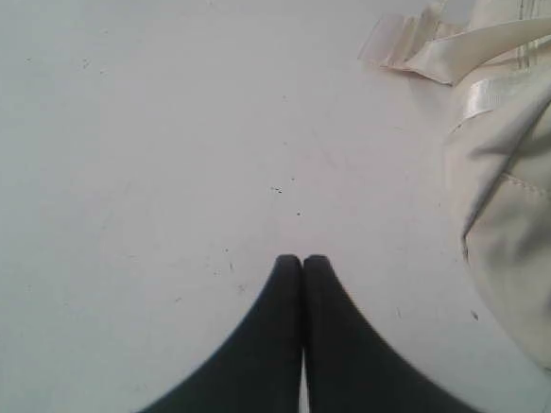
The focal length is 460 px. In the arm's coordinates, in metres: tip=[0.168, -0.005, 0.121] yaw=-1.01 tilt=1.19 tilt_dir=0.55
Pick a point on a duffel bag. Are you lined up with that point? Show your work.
Duffel bag: pixel (533, 204)
Spot straight below the gripper: below the picture
Error right in the picture ≈ 0.115 m
Error up in the picture ≈ 0.089 m
Picture right, in the arm's axes = (cos(yaw), sin(yaw)) = (cos(-1.01), sin(-1.01)) = (0.532, -0.847)
Picture up, in the arm's axes = (-sin(yaw), cos(yaw)) = (0.847, 0.532)
Move = error right · picture right + error up · picture up = 0.115 · (0.532, -0.847) + 0.089 · (0.847, 0.532) = (0.137, -0.050) m
New position = tip + move = (0.168, -0.005) + (0.137, -0.050) = (0.305, -0.055) m
Length of the move = √(0.137² + (-0.050)²) = 0.146 m
Lined up (within 0.02 m)? 0.146 ≥ 0.02, so no
